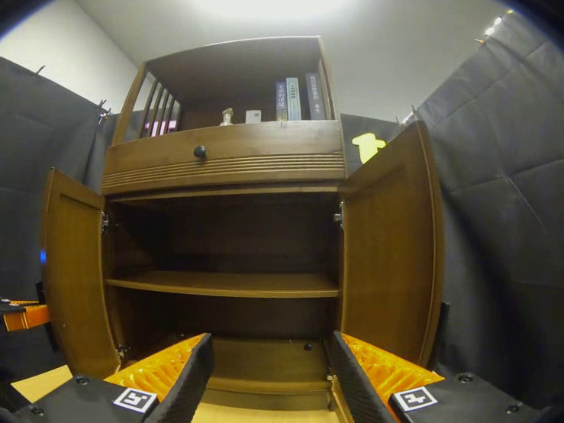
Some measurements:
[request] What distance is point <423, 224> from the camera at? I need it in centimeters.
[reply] 19
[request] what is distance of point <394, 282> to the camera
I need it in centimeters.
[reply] 24
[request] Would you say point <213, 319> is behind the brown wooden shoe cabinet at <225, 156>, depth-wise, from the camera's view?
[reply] yes
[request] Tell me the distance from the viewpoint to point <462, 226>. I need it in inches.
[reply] 32
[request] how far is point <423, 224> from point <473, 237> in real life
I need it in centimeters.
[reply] 84
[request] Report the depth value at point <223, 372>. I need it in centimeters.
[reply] 51
